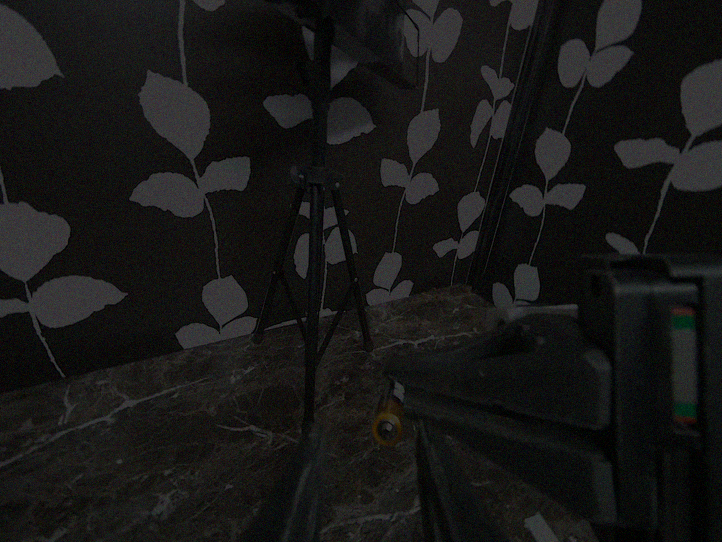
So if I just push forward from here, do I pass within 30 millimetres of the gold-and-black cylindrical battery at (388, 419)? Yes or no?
yes

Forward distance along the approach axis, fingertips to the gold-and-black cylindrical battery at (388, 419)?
approx. 14 millimetres

